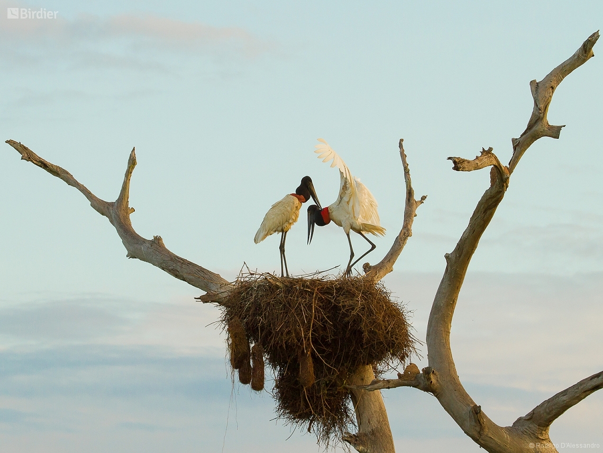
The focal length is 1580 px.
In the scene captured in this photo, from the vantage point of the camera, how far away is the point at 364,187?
20547 mm

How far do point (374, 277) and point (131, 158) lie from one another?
377cm

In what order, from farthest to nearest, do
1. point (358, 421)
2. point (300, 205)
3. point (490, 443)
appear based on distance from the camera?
point (300, 205), point (358, 421), point (490, 443)

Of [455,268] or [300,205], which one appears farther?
[300,205]

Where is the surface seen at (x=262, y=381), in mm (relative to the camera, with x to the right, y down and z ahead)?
(-411, 1611, 16484)

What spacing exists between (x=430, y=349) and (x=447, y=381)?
691 mm

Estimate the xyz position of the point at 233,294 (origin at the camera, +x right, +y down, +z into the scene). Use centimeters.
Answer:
(-74, 74, 1725)

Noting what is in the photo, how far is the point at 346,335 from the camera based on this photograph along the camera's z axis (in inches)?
648

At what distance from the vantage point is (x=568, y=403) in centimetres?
1464

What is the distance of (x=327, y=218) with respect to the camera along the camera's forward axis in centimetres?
2089

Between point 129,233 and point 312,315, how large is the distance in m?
5.64

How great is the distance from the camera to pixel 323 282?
16656 millimetres

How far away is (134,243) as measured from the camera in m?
20.7

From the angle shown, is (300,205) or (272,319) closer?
(272,319)

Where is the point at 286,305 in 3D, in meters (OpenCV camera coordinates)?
(-0.15, 0.81, 16.09)

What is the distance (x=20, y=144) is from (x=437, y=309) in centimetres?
744

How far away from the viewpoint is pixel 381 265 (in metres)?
21.6

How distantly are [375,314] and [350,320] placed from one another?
0.30m

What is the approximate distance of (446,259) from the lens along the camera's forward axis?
16094 millimetres

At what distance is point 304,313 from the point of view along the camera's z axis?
1589 centimetres

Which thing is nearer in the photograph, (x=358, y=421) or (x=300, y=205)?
(x=358, y=421)

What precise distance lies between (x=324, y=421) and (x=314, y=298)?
192 centimetres

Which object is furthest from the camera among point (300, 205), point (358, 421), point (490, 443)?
point (300, 205)
